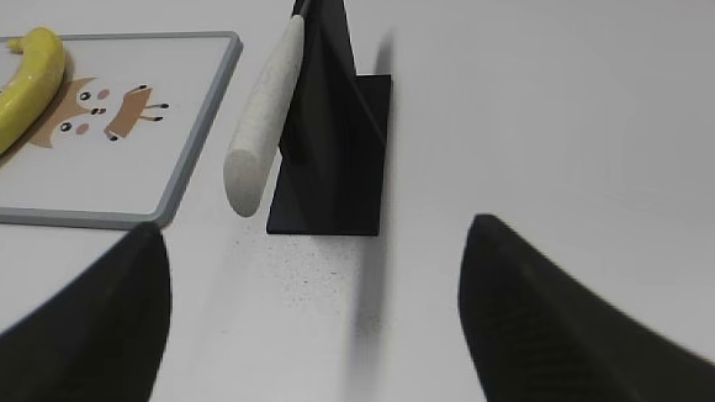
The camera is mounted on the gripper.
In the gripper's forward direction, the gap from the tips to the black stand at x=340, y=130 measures 29.2cm.
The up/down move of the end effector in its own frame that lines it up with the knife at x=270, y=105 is 3.4cm down.
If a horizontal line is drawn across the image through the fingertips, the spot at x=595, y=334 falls below it.
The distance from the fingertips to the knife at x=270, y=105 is 17.7cm.
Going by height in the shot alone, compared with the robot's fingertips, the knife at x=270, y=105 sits higher.
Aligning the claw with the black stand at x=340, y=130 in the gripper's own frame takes 2.2cm to the right and 10.0cm down.
